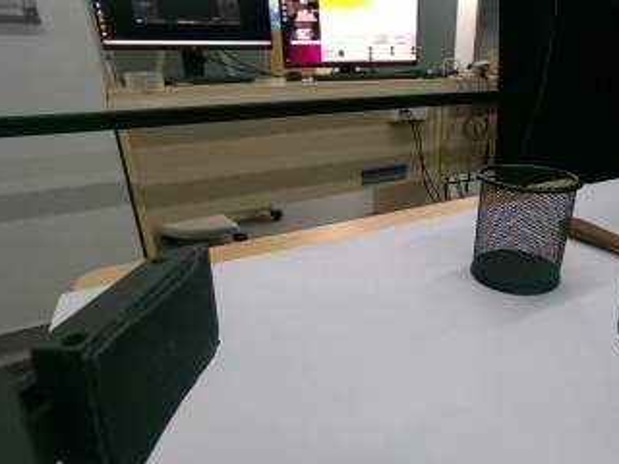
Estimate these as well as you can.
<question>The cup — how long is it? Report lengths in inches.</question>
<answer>It comes to about 4.9 in.</answer>
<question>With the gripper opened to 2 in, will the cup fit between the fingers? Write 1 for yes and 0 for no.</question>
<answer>0</answer>
